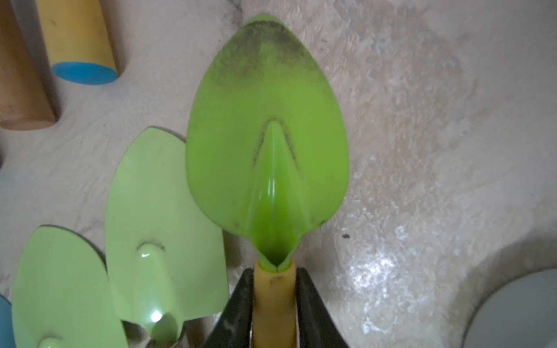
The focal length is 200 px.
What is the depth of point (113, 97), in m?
0.116
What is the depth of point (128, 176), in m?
0.115
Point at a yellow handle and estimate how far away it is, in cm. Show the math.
Pixel: (273, 326)
Endpoints: (253, 304), (295, 304)
Apparent size = 295 - 253 = 42 px
True size ≈ 1.6 cm
Depth = focal length * true size / apparent size = 200 * 1.6 / 42 = 7.6 cm
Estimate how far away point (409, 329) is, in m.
0.099
